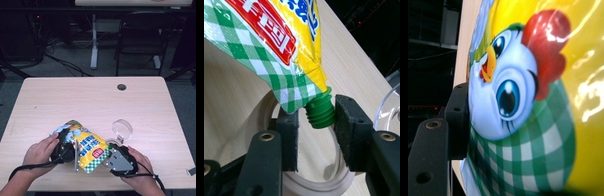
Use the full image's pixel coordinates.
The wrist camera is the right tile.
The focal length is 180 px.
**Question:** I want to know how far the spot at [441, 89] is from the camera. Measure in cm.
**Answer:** around 187.0 cm

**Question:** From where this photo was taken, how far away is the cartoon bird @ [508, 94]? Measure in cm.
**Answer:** around 6.3 cm

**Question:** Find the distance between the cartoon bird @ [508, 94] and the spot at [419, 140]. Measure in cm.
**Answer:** around 4.1 cm

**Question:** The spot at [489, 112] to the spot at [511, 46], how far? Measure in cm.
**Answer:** around 2.6 cm

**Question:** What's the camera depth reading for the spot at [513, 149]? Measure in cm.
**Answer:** around 6.3 cm

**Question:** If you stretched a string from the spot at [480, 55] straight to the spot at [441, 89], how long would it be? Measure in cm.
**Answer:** around 192.5 cm

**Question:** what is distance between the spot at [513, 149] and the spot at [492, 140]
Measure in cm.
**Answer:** around 1.1 cm

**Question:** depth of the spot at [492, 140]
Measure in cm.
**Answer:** around 7.0 cm

